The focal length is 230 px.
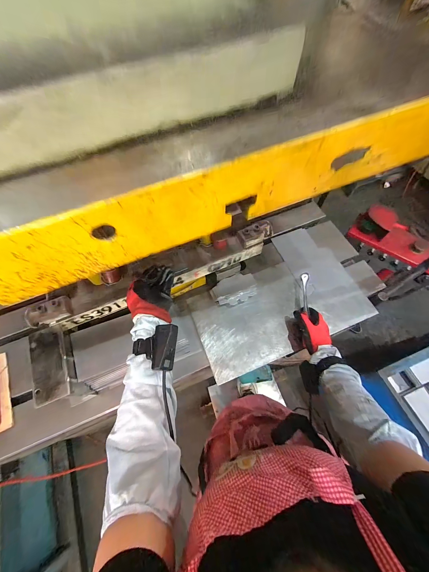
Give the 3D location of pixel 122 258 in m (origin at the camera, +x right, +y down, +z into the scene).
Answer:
(-0.107, -0.031, 0.262)

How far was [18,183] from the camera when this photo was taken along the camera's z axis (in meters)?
0.218

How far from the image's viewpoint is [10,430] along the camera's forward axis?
1.880ft

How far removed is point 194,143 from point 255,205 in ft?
0.321

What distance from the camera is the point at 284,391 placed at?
139.5cm

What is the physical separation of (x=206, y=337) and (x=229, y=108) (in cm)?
52.4

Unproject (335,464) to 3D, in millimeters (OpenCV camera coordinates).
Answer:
(135, 200, 253)

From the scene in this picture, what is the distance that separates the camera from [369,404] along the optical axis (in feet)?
1.306

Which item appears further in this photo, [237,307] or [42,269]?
[237,307]

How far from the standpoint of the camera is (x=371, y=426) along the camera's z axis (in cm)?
35.9

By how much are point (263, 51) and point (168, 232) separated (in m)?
0.196

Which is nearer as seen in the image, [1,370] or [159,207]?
[159,207]

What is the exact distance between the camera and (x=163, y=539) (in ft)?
0.753

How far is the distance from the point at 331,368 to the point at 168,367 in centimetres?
35.2

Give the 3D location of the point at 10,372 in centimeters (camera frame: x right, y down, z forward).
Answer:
(-56.5, 23.8, 62.7)

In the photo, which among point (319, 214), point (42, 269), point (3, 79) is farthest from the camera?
point (319, 214)

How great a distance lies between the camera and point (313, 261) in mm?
725

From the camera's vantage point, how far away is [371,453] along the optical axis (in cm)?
34.6

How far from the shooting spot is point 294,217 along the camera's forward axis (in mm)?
840

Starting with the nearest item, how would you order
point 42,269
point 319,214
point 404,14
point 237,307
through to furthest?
1. point 42,269
2. point 237,307
3. point 319,214
4. point 404,14

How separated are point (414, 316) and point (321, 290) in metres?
1.204

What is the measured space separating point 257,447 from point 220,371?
19.9 centimetres

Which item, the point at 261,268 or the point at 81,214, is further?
the point at 261,268
